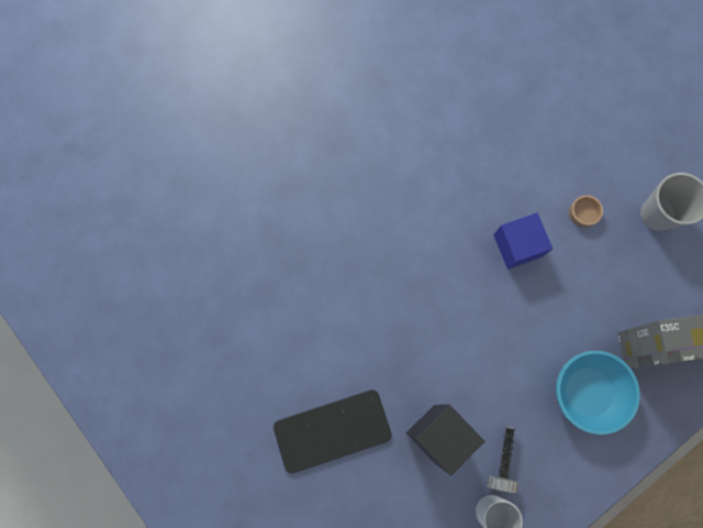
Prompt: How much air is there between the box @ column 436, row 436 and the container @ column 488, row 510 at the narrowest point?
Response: 69 mm

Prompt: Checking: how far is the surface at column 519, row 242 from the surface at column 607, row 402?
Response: 239 mm

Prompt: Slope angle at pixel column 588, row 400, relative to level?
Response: 0 deg

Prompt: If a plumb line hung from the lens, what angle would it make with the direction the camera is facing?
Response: 12 deg

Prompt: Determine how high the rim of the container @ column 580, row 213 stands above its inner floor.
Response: 15 mm

